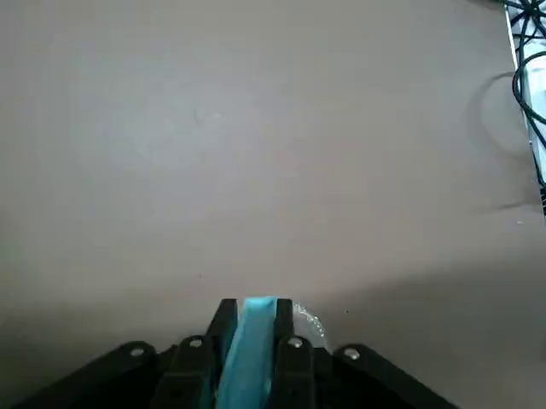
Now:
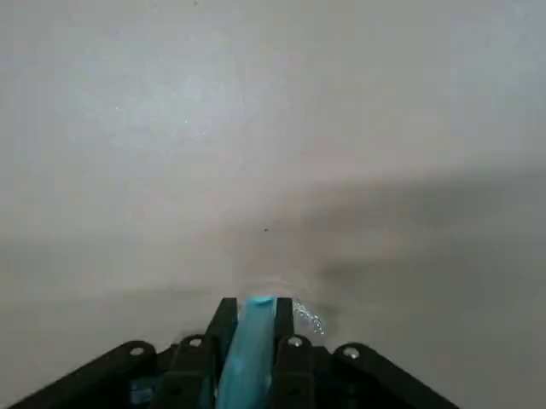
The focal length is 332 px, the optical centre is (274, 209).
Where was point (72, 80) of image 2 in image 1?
[170, 57]
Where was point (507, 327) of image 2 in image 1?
[398, 167]
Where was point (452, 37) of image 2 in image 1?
[350, 24]
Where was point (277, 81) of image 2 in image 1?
[271, 50]
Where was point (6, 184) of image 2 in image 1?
[133, 112]
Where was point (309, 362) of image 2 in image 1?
on the gripper
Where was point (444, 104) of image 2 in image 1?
[350, 55]
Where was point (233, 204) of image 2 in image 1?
[251, 112]
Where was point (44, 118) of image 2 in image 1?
[155, 76]
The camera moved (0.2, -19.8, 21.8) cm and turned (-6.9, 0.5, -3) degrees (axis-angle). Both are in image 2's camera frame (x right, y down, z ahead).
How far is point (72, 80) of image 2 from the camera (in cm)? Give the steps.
In image 1: (170, 57)
Lens distortion: small
With the camera's turn undone = (170, 57) rotated by (6.9, -0.5, 3) degrees = (169, -1)
Disparity in x = 169 - 72 = 97 px
Pixels from centre = 169 - 274 = -105 px
Depth = (focal length * move right - pixels from centre * move ahead) / disparity = (332 * 0.2 - (-105) * 21.8) / 97 = (66.4 - (-2289)) / 97 = 2355.4 / 97 = 24.3 cm
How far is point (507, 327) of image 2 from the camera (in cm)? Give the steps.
In image 1: (398, 167)
Lens distortion: small
With the camera's turn undone = (398, 167) rotated by (6.9, -0.5, 3) degrees = (400, 132)
Disparity in y = 132 - 327 = -195 px
Pixels from centre = 132 - 209 = -77 px
Depth = (focal length * move down - pixels from centre * move ahead) / disparity = (332 * (-19.8) - (-77) * 21.8) / (-195) = (-6573.6 - (-1678.6)) / (-195) = -4895 / (-195) = 25.1 cm
